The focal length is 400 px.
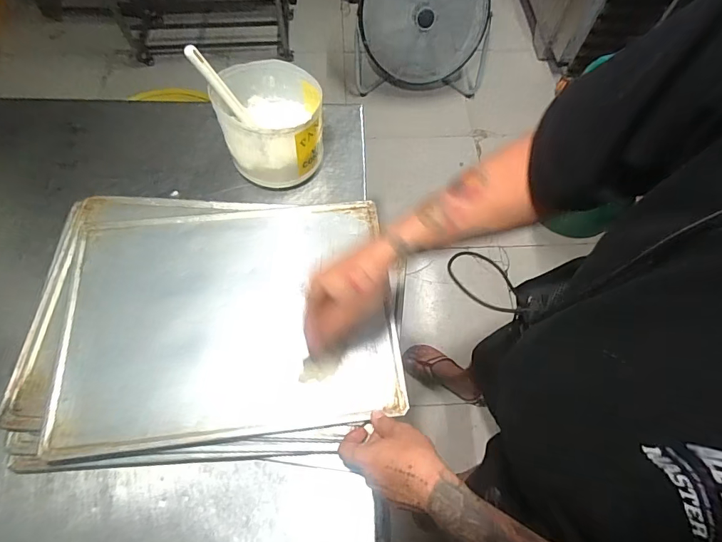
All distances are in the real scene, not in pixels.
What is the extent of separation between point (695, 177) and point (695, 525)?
20.6 centimetres

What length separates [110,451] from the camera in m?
0.488

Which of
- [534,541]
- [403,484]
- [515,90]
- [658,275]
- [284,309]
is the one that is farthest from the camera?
[515,90]

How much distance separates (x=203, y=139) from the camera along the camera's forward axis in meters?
0.752

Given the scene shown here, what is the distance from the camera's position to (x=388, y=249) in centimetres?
42.1

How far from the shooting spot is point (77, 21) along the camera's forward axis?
6.656 feet

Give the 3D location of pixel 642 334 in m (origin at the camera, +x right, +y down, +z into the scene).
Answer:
(0.182, 0.041, 0.256)

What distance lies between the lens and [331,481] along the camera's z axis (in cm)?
52.7

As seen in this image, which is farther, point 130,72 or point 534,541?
point 130,72

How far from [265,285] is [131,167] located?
1.198 feet

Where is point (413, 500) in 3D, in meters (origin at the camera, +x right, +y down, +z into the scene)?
(0.054, 0.233, 0.401)

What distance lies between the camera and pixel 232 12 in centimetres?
204.6

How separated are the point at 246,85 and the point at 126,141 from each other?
0.256m

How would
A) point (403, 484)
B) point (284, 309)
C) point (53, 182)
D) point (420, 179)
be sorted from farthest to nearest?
point (420, 179)
point (53, 182)
point (284, 309)
point (403, 484)

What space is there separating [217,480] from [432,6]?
179.0 cm

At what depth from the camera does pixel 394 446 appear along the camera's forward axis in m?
0.431

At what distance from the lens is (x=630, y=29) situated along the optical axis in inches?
66.10

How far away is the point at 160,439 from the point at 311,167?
47.5cm

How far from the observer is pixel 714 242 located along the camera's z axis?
213 mm

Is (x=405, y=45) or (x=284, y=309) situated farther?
(x=405, y=45)

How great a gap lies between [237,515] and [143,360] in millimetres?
238

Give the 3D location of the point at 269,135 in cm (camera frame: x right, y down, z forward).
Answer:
(-13.8, -20.4, 59.7)
